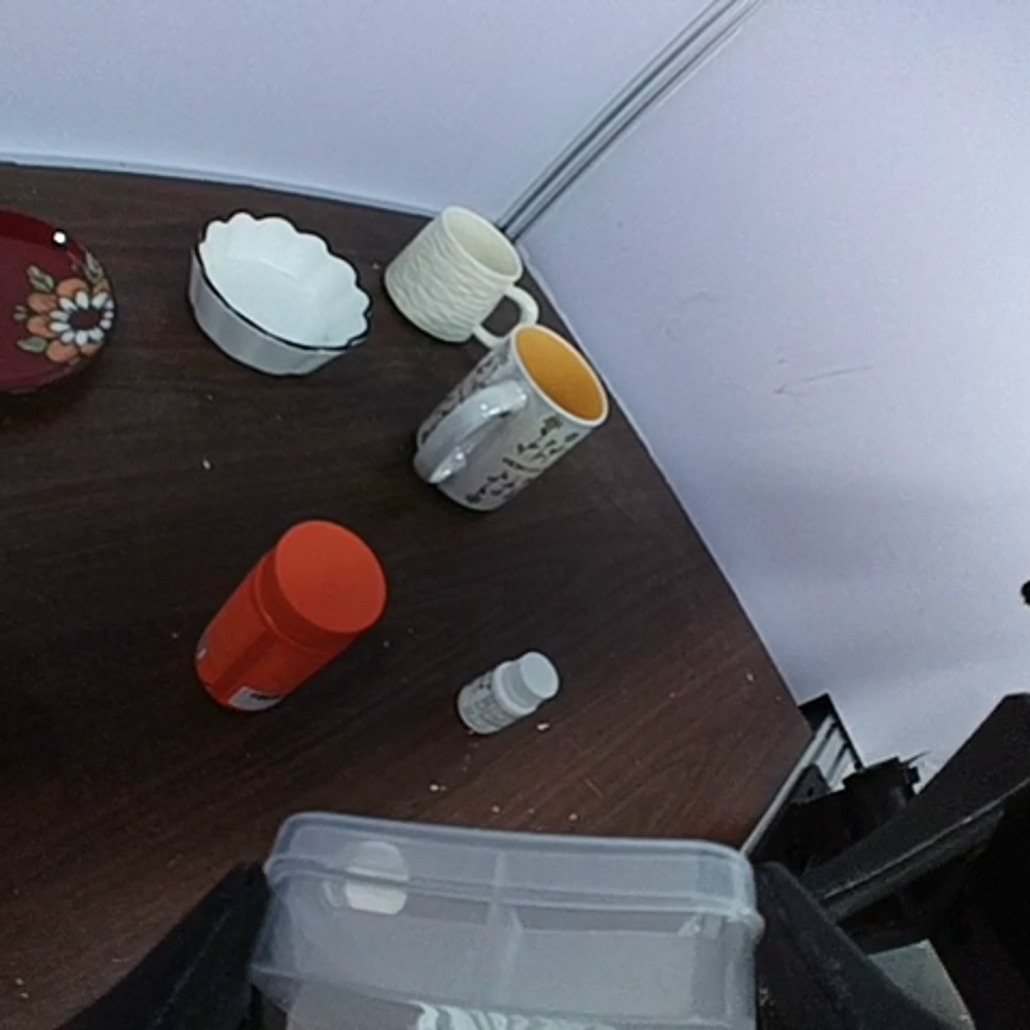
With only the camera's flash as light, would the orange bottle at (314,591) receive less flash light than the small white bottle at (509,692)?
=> no
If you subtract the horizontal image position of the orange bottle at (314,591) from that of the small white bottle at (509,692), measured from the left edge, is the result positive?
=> yes
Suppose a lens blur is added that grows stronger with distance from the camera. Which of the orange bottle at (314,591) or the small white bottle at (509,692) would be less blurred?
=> the orange bottle
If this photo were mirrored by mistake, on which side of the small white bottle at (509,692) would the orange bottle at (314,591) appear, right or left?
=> right
